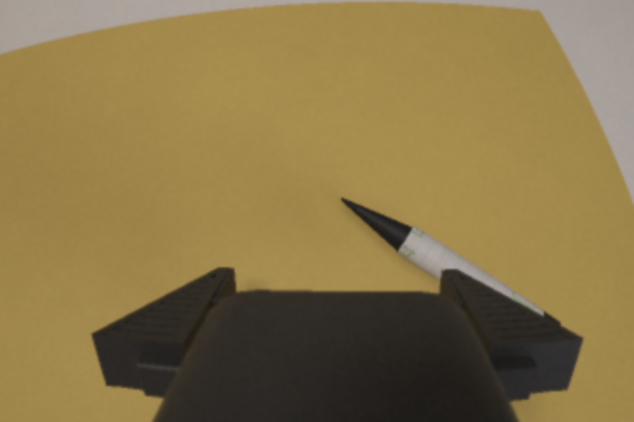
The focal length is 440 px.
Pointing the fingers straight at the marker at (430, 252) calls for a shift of 3.7 cm to the right and 0.2 cm up.
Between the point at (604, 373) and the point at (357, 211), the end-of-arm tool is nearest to the point at (357, 211).
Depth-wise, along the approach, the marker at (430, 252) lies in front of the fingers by 2.5 cm.
